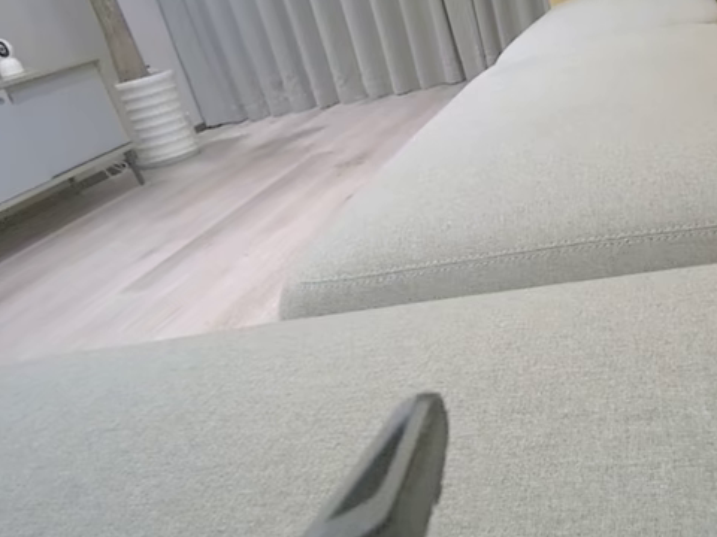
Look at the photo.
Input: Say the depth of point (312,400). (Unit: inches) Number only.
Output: 15.8
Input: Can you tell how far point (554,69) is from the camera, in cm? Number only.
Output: 120.1
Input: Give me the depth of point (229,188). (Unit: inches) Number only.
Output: 114.8
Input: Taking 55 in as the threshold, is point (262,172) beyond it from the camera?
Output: yep
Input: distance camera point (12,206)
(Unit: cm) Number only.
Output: 286.0
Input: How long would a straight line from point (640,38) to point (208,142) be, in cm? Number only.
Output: 297.0
